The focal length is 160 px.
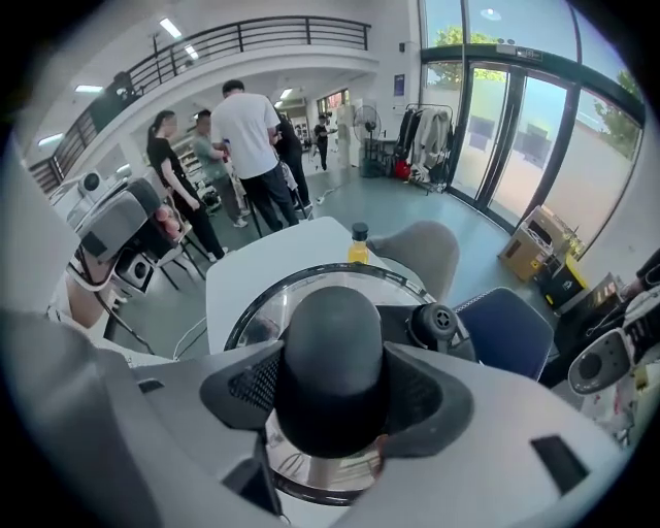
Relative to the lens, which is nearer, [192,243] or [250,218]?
[192,243]

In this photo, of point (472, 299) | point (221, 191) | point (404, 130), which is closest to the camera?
point (472, 299)

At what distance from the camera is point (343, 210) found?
2.433m

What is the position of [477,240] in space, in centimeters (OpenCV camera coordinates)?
(213.2, -40.0, 180.6)

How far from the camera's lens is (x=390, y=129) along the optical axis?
2965mm

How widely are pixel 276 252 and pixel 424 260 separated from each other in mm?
669

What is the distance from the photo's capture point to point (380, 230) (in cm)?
205.7

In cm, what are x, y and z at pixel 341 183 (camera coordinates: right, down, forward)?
(18.0, -191.7, 326.8)

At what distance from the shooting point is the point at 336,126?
12.838 ft

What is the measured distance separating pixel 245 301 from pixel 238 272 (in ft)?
0.513

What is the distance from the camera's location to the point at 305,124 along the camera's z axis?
451.9cm

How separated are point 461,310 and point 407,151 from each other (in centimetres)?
374.6

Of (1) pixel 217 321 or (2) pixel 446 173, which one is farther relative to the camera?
(2) pixel 446 173

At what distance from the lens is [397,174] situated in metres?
3.296

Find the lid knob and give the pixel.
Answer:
(331, 339)

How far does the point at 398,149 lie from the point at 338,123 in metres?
2.281

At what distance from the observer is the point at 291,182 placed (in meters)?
1.789

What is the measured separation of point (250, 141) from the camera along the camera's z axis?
42.18 inches
